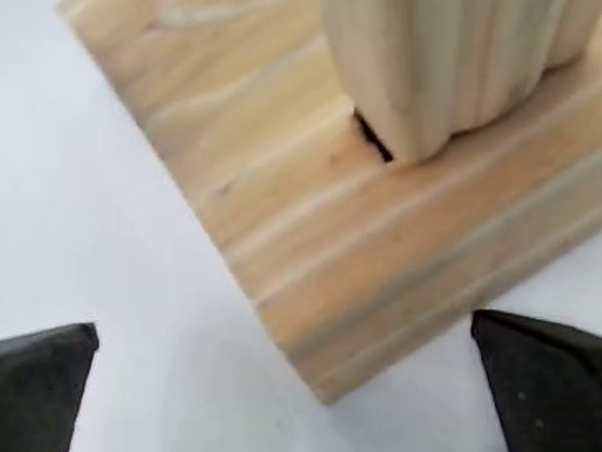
the slotted seat board located at column 498, row 204 observed depth ... 3.8 inches
farther target (the point at column 488, row 224, the point at column 146, row 103) ... The point at column 146, row 103
the point at column 176, row 297 depth estimate ... 5.0 inches
camera depth of the point at column 334, row 101 ... 4.8 inches
distance from camera to the point at column 323, row 403 ... 4.1 inches
the point at column 197, row 414 distance from lens ... 4.2 inches
the point at column 483, row 277 depth ... 4.2 inches
